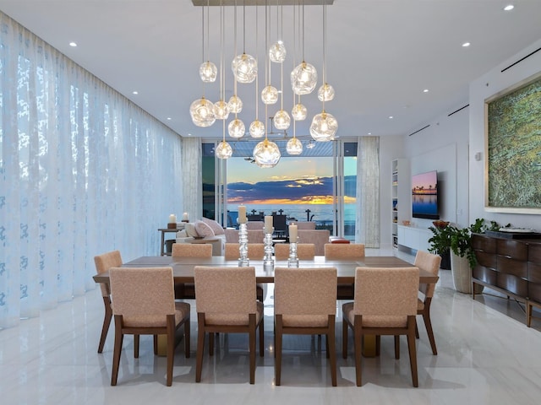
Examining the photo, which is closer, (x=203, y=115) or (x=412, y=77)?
(x=203, y=115)

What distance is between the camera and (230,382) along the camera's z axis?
2.51 m

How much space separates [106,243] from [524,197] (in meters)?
5.75

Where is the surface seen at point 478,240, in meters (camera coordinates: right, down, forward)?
(2.63, 0.48, 4.51)

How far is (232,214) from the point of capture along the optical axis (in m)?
14.2

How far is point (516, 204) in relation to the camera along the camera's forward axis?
4.28m

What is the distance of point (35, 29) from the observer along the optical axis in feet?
12.3

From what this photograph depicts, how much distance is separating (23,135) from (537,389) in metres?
5.03

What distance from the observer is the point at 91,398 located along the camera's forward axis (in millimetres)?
2273

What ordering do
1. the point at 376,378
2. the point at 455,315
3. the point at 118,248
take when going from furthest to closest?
the point at 118,248
the point at 455,315
the point at 376,378

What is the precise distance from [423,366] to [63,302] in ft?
13.6

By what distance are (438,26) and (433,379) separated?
10.8 ft

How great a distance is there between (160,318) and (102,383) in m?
0.58

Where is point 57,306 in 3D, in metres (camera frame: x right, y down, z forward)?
(-2.55, 1.25, 4.25)

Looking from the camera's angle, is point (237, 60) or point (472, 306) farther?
point (472, 306)

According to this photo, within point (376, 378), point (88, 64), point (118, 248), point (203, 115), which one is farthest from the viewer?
point (118, 248)

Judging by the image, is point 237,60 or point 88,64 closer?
point 237,60

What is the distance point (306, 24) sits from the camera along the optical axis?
3611 mm

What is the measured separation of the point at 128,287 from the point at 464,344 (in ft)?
9.39

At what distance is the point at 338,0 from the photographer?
10.4ft

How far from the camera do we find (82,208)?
4875 millimetres

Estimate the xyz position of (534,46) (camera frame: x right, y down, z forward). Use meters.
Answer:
(2.96, -1.75, 4.00)

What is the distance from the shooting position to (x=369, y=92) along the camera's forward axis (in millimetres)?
5871
